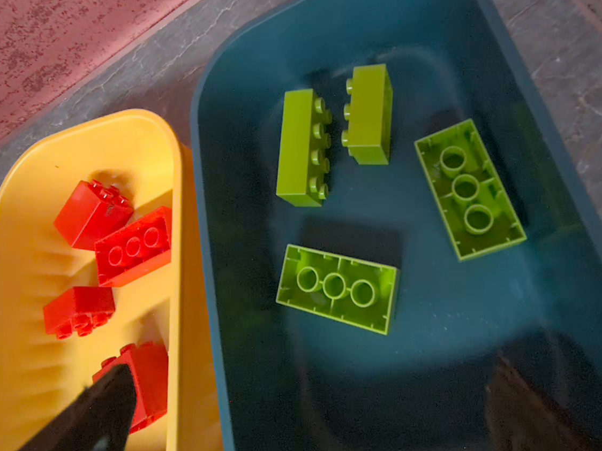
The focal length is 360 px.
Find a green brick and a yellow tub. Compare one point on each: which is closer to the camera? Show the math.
Green brick: pixel (481, 221), depth: about 18.2 cm
Yellow tub: pixel (28, 372), depth: about 25.1 cm
Comparison: 18.2 < 25.1
Answer: green brick
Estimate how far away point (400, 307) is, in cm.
20.3
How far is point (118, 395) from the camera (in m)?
0.088
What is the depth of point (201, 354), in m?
0.196
